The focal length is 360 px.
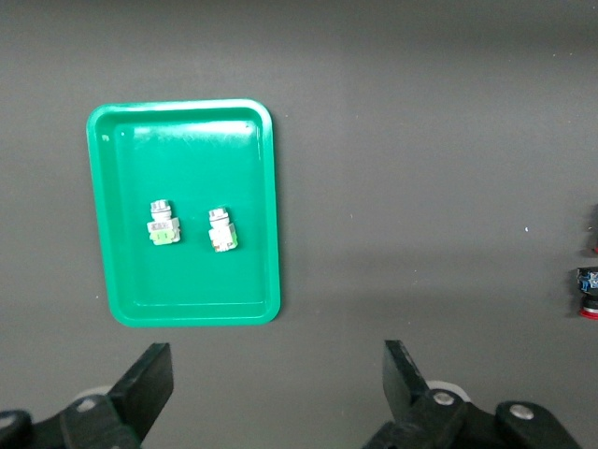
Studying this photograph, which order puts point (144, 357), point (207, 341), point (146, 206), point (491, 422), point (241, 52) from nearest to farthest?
point (491, 422) → point (144, 357) → point (241, 52) → point (146, 206) → point (207, 341)

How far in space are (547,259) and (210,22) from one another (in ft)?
2.013

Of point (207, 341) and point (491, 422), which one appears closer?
point (491, 422)

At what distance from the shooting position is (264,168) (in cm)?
51.2

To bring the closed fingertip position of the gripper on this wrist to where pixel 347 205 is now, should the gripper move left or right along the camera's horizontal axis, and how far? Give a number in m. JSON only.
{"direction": "right", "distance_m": 0.079}

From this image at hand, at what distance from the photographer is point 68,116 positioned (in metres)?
0.534

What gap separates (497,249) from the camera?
1.822 feet

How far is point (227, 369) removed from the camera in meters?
0.600

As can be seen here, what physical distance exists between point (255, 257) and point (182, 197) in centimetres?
14.4

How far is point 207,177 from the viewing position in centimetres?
54.5

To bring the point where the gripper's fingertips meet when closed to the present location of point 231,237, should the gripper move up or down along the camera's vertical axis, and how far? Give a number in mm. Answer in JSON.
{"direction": "up", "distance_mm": 50}

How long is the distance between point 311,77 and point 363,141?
0.391 ft

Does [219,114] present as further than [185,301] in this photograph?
No

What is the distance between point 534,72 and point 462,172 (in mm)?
169

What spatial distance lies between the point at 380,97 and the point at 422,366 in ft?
1.407

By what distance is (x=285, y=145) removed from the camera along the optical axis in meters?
0.535

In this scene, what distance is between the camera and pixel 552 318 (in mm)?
573

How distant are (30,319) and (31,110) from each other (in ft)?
1.093

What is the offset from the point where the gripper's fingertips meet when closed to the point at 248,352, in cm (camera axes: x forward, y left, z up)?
(42.9, 7.8, -14.1)

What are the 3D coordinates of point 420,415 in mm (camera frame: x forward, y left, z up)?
(98, -33, -51)

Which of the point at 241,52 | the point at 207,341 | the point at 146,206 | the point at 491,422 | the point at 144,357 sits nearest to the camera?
the point at 491,422

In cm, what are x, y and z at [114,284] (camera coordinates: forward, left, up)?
(54.9, 28.6, -8.6)

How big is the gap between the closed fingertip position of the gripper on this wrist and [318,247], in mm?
399

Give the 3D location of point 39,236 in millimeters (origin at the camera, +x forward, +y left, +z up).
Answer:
(567, 414, -12)

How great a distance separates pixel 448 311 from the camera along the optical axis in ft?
1.884

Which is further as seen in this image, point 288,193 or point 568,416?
point 568,416

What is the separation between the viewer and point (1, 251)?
57.2cm
